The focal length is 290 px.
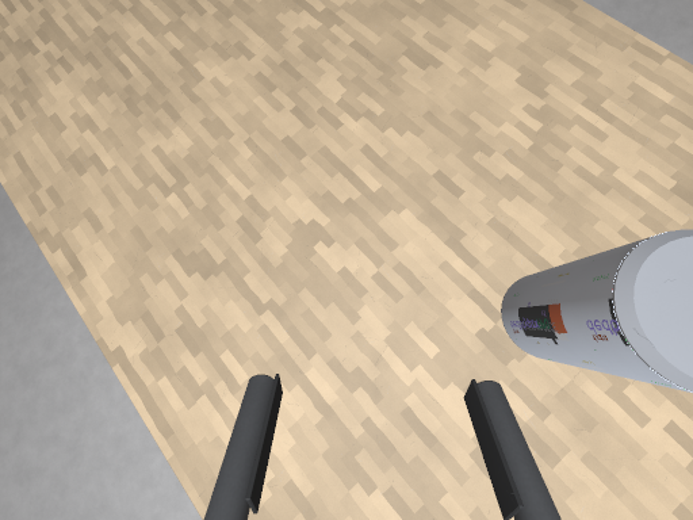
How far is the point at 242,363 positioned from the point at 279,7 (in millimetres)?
384

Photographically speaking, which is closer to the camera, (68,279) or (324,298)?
(324,298)

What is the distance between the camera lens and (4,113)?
0.341 metres

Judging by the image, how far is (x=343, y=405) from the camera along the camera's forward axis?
9.09 inches

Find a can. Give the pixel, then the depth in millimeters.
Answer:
[612, 312], 119 millimeters

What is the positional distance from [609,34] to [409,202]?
0.252 m

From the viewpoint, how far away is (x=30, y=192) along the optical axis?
1.022 ft

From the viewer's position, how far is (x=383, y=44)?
30.0 centimetres

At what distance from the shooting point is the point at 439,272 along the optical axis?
244mm

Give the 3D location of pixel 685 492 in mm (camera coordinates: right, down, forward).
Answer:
(230, 157, 195)

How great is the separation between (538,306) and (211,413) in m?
0.259

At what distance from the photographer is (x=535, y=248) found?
0.239m

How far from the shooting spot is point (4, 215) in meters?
1.278

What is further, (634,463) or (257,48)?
(257,48)

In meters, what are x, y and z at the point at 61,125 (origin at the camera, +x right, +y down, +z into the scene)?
(-0.324, -0.153, 0.327)

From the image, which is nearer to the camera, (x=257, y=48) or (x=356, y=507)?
(x=356, y=507)

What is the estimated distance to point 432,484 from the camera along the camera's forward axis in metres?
0.213

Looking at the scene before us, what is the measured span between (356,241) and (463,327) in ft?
0.374
